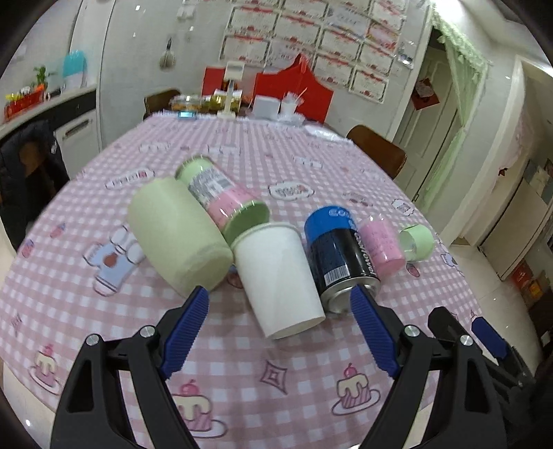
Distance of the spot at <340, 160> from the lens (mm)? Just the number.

594

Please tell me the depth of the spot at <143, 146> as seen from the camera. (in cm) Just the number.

40.4

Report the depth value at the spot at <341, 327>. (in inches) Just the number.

7.9

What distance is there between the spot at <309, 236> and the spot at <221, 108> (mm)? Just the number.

773

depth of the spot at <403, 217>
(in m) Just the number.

0.431

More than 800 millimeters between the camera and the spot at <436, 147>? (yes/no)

Yes.

